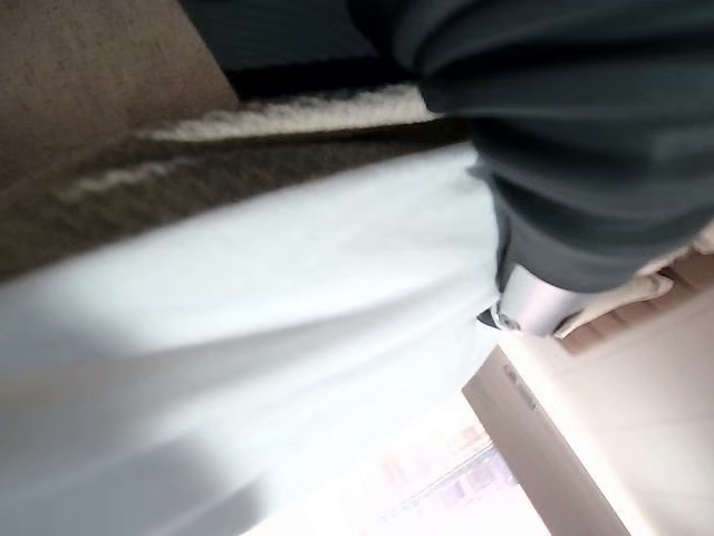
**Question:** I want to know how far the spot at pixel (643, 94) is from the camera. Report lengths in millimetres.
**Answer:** 112 millimetres.

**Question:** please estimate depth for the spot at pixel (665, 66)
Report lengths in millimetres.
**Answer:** 104 millimetres.

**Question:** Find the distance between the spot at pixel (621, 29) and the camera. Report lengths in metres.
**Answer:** 0.102 metres.

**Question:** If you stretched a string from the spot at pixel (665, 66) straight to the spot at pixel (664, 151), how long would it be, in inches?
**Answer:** 1.3 inches.

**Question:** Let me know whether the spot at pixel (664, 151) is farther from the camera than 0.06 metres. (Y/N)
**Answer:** Y.

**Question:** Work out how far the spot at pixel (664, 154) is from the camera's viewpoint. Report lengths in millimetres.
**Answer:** 126 millimetres.

